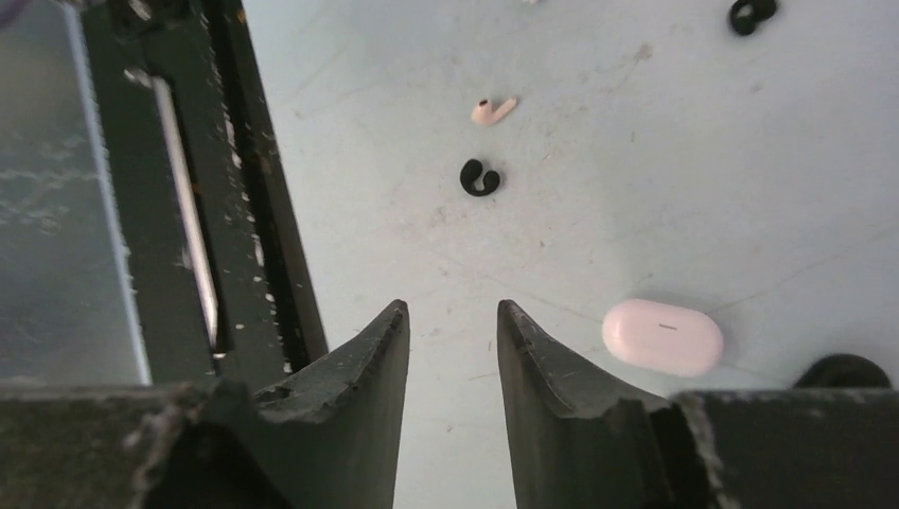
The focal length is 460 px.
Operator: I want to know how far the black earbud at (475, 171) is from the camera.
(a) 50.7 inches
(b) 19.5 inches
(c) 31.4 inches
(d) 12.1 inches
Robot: d
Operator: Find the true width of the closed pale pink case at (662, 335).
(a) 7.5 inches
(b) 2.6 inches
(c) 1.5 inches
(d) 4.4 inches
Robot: c
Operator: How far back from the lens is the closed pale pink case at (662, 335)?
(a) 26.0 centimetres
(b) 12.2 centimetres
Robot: a
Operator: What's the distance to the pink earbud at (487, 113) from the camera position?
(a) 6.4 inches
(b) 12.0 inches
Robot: b
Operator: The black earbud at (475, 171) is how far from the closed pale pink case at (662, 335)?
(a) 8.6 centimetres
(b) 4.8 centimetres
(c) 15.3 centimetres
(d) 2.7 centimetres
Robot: c
